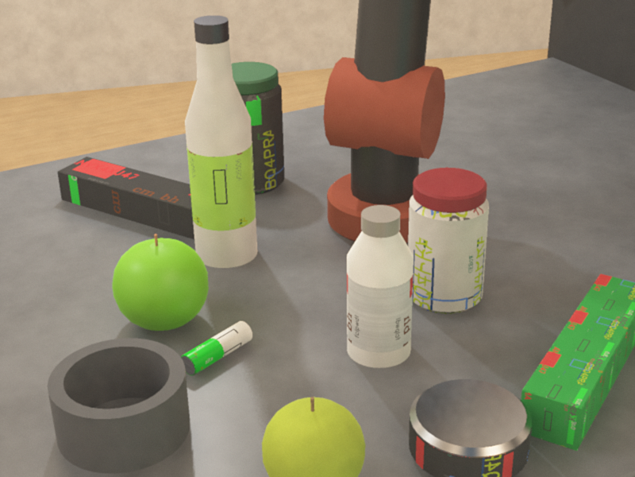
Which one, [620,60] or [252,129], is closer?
[252,129]

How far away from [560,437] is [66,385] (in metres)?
0.359

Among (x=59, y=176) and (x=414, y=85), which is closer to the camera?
(x=414, y=85)

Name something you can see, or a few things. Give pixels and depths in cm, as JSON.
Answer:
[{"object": "box", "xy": [128, 195], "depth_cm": 103.9}, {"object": "jar", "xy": [448, 239], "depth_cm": 84.5}]

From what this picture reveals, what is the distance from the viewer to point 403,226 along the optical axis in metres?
0.985

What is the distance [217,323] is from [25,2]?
2996 millimetres

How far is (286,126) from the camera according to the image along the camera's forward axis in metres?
1.278

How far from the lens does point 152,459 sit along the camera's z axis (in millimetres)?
716

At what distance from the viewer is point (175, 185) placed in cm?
104.6

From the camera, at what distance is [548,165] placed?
3.800ft

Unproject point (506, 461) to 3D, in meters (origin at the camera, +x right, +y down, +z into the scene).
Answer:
(0.127, 0.150, 0.682)

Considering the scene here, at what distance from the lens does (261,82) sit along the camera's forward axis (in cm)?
104.5

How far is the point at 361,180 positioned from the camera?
99.7 cm

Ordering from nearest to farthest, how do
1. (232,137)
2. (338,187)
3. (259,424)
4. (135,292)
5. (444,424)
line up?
1. (444,424)
2. (259,424)
3. (135,292)
4. (232,137)
5. (338,187)

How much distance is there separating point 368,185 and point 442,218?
0.168m

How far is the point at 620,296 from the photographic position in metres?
0.835

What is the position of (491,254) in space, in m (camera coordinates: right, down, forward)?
(0.168, 0.016, 0.978)

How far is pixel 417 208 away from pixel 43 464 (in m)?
0.361
